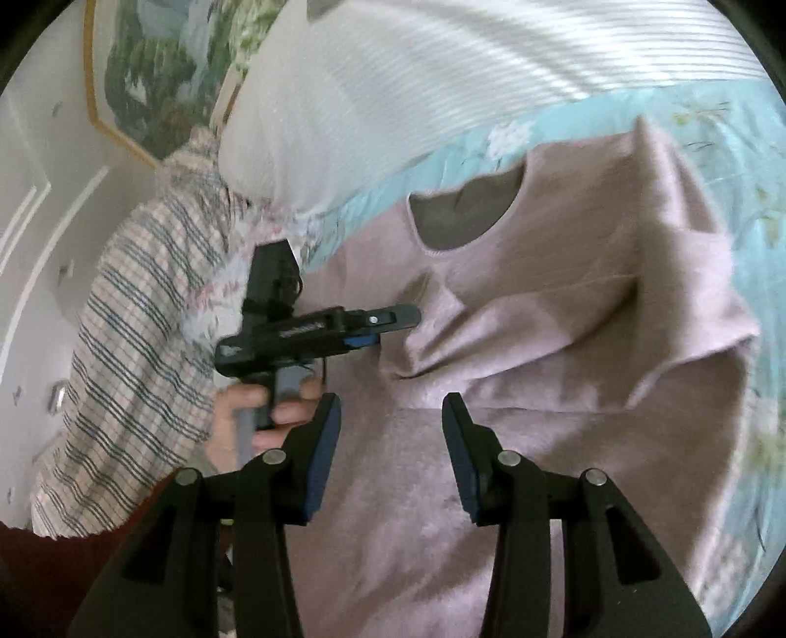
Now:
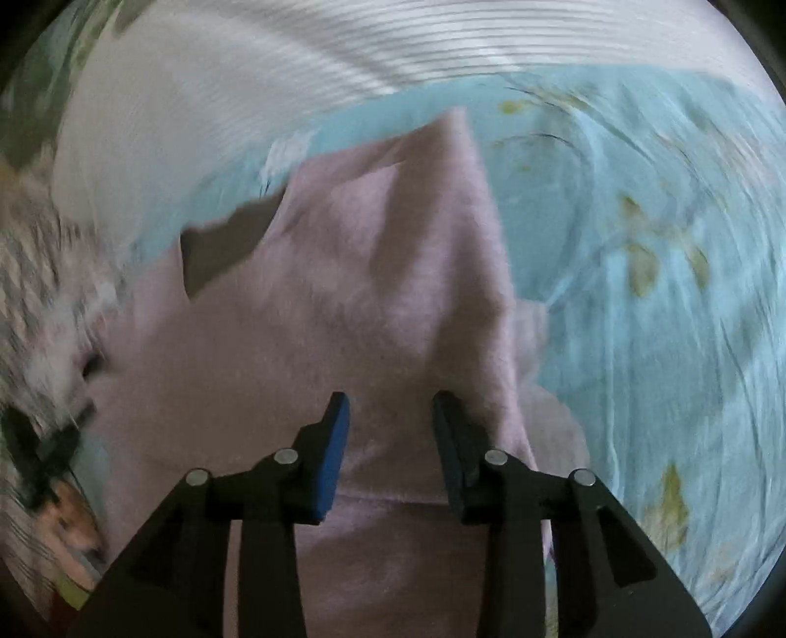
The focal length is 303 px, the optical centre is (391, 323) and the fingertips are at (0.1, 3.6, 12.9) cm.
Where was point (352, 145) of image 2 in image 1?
[573, 137]
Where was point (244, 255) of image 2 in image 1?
[497, 217]
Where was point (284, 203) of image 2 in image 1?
[527, 178]
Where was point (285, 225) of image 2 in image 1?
[535, 194]
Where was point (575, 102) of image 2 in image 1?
[718, 117]
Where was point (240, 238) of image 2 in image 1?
[479, 203]
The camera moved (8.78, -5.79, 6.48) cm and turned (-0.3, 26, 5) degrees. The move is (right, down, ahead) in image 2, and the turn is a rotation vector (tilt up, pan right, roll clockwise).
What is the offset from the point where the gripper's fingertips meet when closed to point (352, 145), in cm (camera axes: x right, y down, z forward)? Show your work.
Match in image 1: (573, 137)
Lens distortion: too large to triangulate
Estimated depth: about 22.5 cm
Right of the camera: about -3.3 cm
Down from the camera: about -15.2 cm
Offset = (right, down, depth) - fingertips = (-3.3, -15.2, 22.5) - (0.1, 3.6, 12.9) = (-3.4, -18.8, 9.6) cm
If I closed now, would that point be between the fingertips? no
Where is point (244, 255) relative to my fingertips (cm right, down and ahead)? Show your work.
Match in image 1: (497, 217)
Lens distortion: too large to triangulate
Estimated depth: about 23.1 cm
Right of the camera: about -12.5 cm
Down from the camera: about -5.7 cm
Offset = (right, down, depth) - fingertips = (-12.5, -5.7, 23.1) - (0.1, 3.6, 12.9) = (-12.6, -9.3, 10.2) cm
If I closed now, would that point be between the fingertips? no
